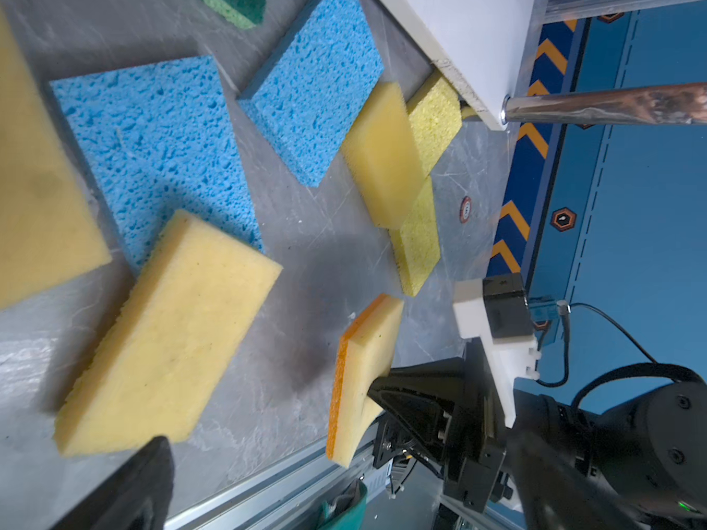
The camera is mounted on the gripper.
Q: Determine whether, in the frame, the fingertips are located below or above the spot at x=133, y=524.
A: Above.
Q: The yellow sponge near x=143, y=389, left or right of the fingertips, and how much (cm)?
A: Left 9.9 centimeters.
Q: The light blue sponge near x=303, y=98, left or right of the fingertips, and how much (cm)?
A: Left 2.5 centimeters.
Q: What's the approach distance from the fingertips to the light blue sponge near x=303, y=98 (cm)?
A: About 19.2 centimeters.
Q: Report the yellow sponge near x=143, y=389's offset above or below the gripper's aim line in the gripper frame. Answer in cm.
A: Down 4.8 centimeters.
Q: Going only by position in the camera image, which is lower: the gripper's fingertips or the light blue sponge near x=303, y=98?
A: The gripper's fingertips.
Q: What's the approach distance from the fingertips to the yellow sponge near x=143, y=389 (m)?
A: About 0.069 meters.
